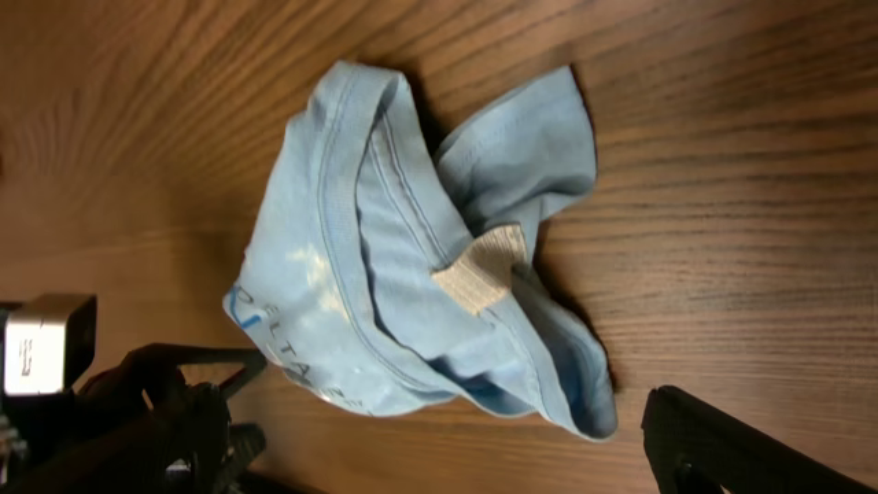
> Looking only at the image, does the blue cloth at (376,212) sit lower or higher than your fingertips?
Higher
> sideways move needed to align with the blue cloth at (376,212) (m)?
Left by 0.026m
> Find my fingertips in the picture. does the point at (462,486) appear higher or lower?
Lower
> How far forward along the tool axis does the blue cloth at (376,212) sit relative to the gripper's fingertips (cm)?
10.8cm
